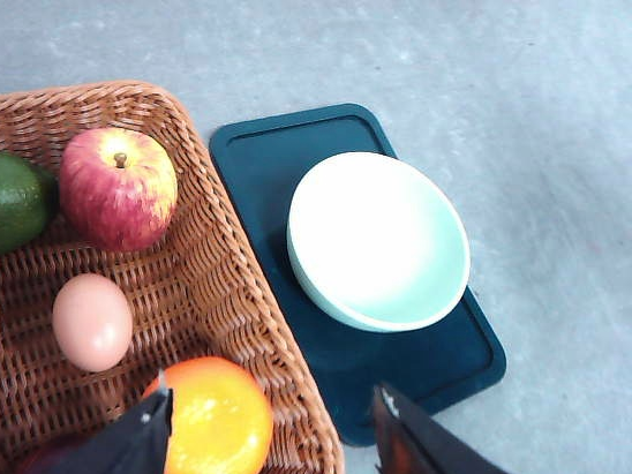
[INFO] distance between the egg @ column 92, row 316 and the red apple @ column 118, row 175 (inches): 3.2
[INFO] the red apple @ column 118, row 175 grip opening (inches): 2.6
